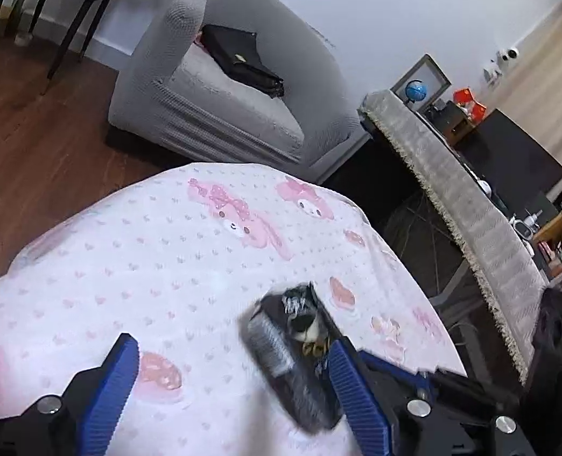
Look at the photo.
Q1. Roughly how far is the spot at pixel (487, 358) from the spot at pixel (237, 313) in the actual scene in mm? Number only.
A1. 1160

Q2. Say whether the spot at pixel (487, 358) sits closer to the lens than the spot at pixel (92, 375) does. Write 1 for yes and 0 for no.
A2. 0

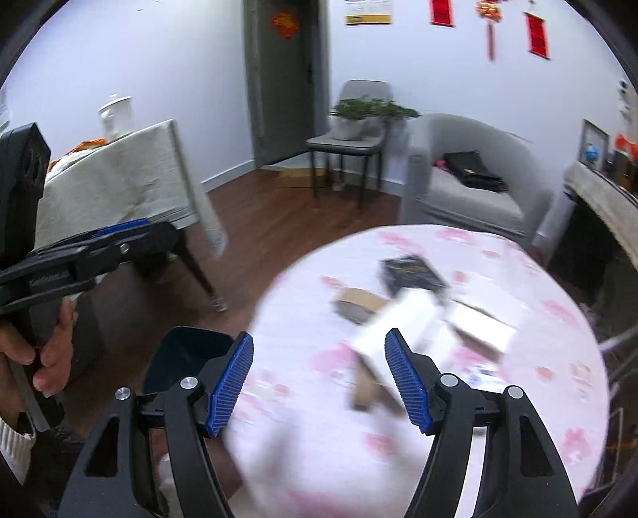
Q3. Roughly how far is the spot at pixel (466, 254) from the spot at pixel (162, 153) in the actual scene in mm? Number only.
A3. 666

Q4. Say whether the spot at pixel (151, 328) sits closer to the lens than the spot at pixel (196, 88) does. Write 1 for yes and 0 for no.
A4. 1

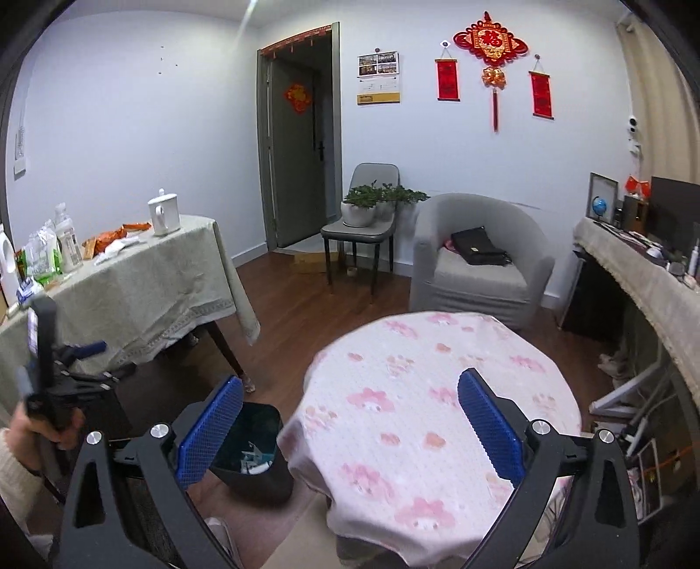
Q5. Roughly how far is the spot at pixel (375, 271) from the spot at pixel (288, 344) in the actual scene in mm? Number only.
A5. 665

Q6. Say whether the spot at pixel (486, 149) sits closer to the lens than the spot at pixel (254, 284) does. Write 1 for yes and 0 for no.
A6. 1

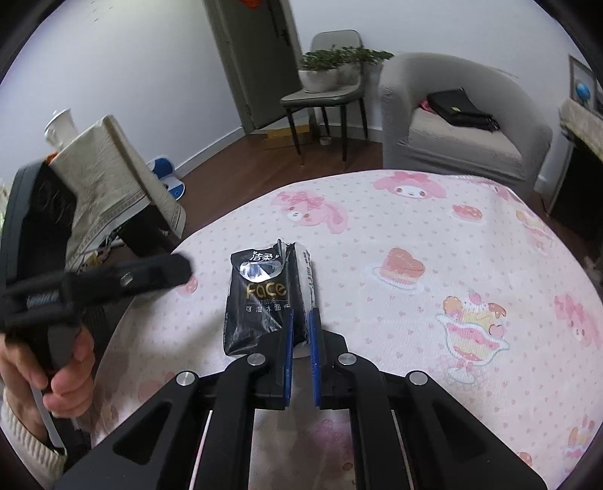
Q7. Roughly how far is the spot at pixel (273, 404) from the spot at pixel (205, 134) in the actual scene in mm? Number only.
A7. 2228

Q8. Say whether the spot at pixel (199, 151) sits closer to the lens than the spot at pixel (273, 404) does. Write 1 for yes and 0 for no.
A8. 0

